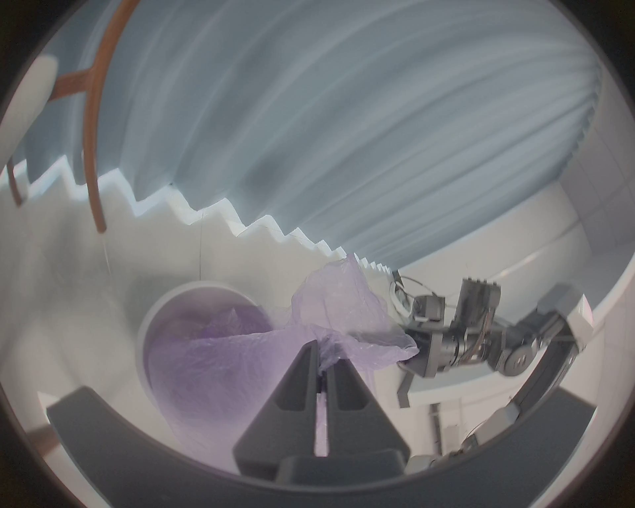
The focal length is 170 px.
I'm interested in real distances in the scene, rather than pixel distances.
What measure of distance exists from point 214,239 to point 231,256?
0.268 feet

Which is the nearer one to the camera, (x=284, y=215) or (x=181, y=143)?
(x=181, y=143)

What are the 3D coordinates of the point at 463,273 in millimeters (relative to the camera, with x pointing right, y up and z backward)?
(1707, -214, -1630)

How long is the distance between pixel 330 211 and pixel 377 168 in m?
0.277

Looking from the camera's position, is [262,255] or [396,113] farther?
[262,255]

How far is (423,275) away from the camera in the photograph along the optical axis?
191.1 centimetres

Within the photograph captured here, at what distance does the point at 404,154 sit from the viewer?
49.5 centimetres

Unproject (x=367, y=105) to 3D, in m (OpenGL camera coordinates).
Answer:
(0.129, 0.387, -0.347)

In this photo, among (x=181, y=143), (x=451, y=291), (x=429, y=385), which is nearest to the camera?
(x=181, y=143)

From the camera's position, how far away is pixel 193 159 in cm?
37.0

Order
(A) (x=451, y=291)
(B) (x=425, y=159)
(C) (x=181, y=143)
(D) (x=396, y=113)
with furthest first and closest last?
(A) (x=451, y=291) → (B) (x=425, y=159) → (D) (x=396, y=113) → (C) (x=181, y=143)

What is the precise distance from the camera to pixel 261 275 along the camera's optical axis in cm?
63.6

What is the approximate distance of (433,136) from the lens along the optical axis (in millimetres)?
433

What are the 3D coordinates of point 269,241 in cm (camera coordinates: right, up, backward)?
(-21.4, 6.0, -75.3)

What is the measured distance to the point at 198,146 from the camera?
0.346 meters

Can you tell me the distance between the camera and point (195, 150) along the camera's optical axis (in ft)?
1.161

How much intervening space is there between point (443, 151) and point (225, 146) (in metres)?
0.725

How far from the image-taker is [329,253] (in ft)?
3.657

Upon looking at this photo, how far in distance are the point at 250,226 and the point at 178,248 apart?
0.322 meters

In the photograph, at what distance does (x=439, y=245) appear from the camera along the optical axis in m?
1.636

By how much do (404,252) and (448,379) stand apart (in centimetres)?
114.8

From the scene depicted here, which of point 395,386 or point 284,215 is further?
point 395,386

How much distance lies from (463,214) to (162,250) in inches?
66.06
